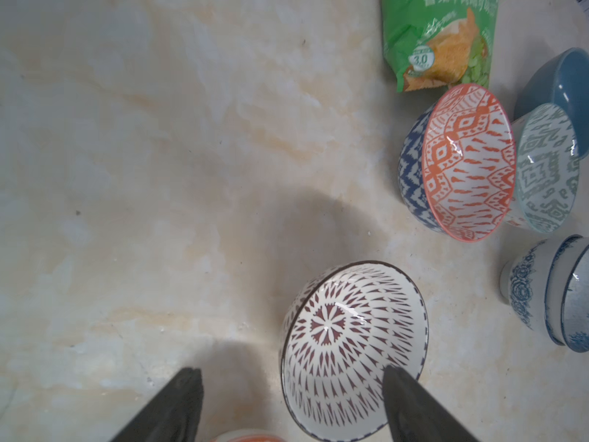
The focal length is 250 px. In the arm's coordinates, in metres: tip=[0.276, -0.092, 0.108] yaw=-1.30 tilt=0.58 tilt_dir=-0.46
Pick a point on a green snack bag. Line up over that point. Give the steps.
Green snack bag: at (439, 34)
Going straight down, the gripper lands at: (229, 296)
Gap right in the picture ≈ 0.159 m
Gap up in the picture ≈ 0.191 m
Picture right, in the arm's axes = (cos(yaw), sin(yaw)) = (cos(-1.30), sin(-1.30)) = (0.267, -0.964)
Picture up, in the arm's axes = (-sin(yaw), cos(yaw)) = (0.964, 0.267)
Move = gap right × picture right + gap up × picture up = 0.159 × (0.267, -0.964) + 0.191 × (0.964, 0.267) = (0.227, -0.102) m
Goal = tip + move = (0.276, -0.092) + (0.227, -0.102) = (0.503, -0.194) m
Length of the move = √(0.227² + (-0.102)²) = 0.249 m
Lined up to begin with (within 0.02 m)? 0.249 ≥ 0.02, so no
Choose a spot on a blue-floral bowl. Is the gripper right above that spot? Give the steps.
Blue-floral bowl: at (412, 190)
Going straight down, the gripper lands at: (229, 296)
Gap right in the picture ≈ 0.135 m
Gap up in the picture ≈ 0.074 m
Picture right, in the arm's axes = (cos(yaw), sin(yaw)) = (cos(-1.30), sin(-1.30)) = (0.267, -0.964)
Picture up, in the arm's axes = (-sin(yaw), cos(yaw)) = (0.964, 0.267)
Move = gap right × picture right + gap up × picture up = 0.135 × (0.267, -0.964) + 0.074 × (0.964, 0.267) = (0.107, -0.110) m
Goal = tip + move = (0.276, -0.092) + (0.107, -0.110) = (0.383, -0.202) m
Length of the move = √(0.107² + (-0.110)²) = 0.153 m
Lined up (within 0.02 m)? 0.153 ≥ 0.02, so no
